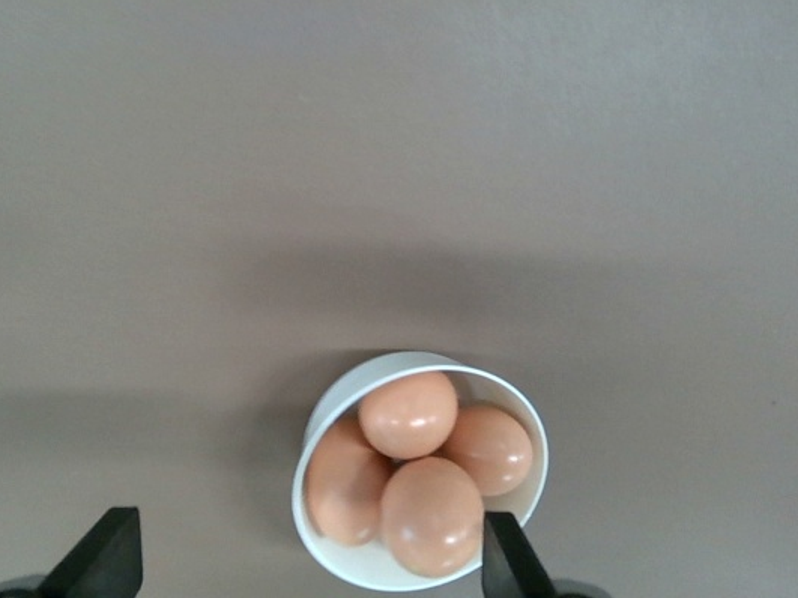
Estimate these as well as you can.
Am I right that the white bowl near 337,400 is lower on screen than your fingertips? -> no
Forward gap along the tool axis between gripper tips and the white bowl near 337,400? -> 94 millimetres
